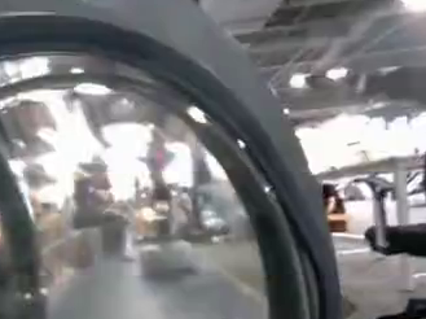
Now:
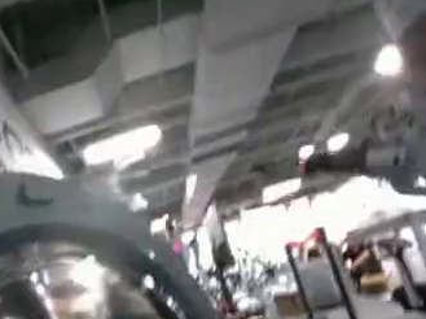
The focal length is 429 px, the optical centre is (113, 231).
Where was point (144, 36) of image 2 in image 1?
out of view
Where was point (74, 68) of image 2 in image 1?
out of view
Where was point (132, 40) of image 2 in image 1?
out of view
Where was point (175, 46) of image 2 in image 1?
out of view
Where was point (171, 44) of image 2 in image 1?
out of view
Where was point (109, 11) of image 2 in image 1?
out of view
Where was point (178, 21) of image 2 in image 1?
out of view
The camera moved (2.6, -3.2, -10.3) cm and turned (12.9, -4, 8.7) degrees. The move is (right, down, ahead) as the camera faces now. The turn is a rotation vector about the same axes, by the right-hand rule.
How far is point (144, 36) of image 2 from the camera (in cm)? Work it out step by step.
In image 1: out of view, so can't triangulate
Depth by eye ≈ 555.1 cm
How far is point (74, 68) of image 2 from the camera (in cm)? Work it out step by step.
In image 1: out of view, so can't triangulate
Depth by eye ≈ 537.2 cm
